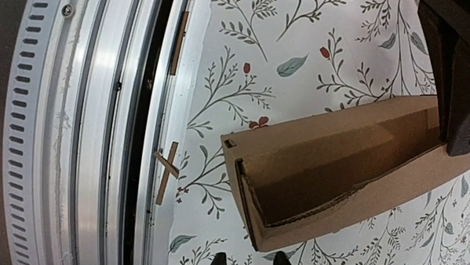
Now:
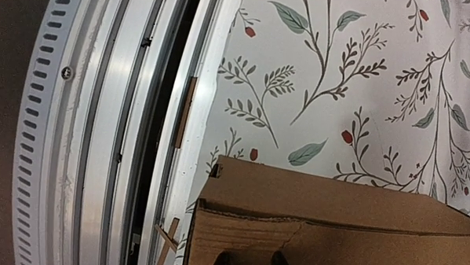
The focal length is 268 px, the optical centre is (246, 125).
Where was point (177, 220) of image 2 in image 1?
[176, 144]
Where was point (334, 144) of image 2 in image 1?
[314, 58]
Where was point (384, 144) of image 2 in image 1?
[357, 60]
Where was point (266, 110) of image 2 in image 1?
[255, 30]
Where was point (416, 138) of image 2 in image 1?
[383, 56]
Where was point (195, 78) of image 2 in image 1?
[187, 12]
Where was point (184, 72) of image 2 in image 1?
[178, 6]
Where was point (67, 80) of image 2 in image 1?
[66, 17]
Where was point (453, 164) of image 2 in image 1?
[418, 82]
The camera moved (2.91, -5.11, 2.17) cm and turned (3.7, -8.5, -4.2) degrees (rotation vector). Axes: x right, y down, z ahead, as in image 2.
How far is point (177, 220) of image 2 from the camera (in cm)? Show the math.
Match in image 1: (176, 144)
Lens distortion: too large to triangulate
Depth by eye ≈ 20.7 cm
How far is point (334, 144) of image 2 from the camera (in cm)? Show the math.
Match in image 1: (314, 58)
Lens distortion: small
Without the rotation = (314, 58) rotated by (-3.7, 8.5, 4.2) degrees = (361, 80)
Shift in y = 80 - 144 = -64 px
Pixels from centre = 80 - 125 = -45 px
Depth = (focal length × move down - pixels from centre × move ahead) / shift = (268 × (-5.11) - (-45) × 2.17) / (-64) = (-1369.48 - (-97.65)) / (-64) = -1271.83 / (-64) = 19.9 cm
